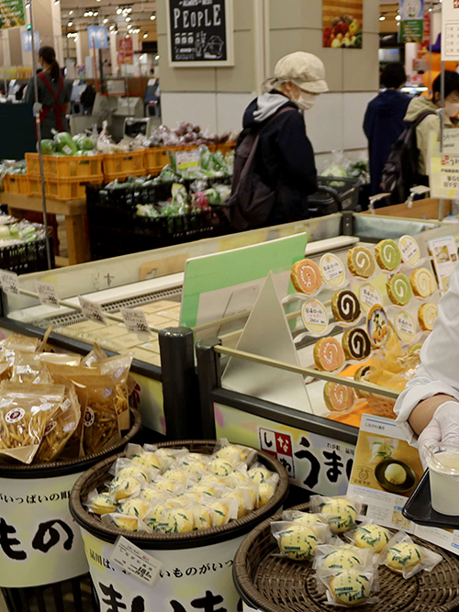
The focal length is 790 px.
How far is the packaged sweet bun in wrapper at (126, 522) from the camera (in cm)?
194.4
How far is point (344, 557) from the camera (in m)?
1.84
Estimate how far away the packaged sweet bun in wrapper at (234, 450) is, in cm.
224.6
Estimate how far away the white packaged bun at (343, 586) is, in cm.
175.1
